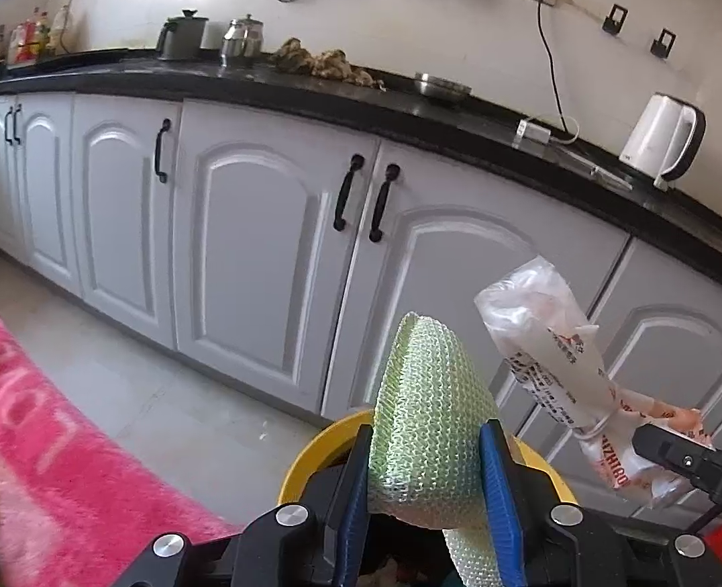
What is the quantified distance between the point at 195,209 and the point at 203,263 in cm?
11.5

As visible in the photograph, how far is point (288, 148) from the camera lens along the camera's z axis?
636mm

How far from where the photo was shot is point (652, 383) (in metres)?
0.58

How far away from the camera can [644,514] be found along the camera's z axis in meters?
0.72

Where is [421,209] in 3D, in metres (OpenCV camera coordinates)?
(0.088, -0.126, 0.608)

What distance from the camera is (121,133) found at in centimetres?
73.7

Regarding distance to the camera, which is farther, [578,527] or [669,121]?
[669,121]

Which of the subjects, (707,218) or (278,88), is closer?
(278,88)

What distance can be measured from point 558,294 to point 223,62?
1056mm

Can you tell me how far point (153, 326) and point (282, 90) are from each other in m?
0.68

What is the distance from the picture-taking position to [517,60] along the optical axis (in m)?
0.91

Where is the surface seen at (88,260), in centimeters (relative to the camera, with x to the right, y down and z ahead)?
(-75.3, -11.2, 95.4)

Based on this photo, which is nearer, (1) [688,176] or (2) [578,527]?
(2) [578,527]

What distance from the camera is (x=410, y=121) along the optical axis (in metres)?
0.54

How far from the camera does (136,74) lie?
0.65 m

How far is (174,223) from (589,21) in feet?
3.63

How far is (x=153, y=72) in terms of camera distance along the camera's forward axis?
63.8 centimetres
